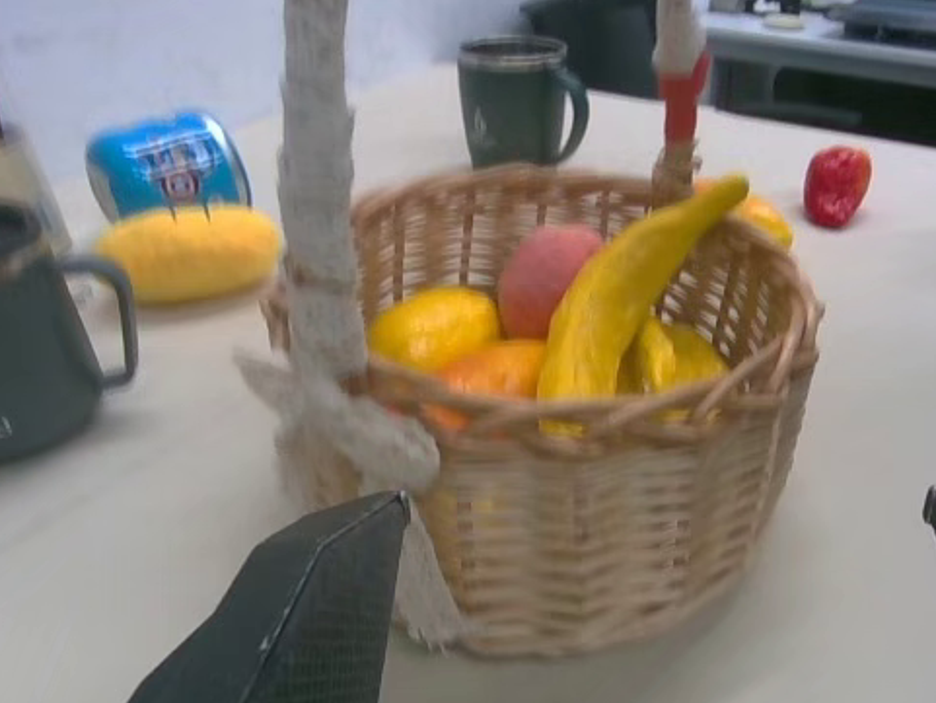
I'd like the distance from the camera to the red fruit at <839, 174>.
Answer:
22.2in.
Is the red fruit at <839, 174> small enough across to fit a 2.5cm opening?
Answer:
No.
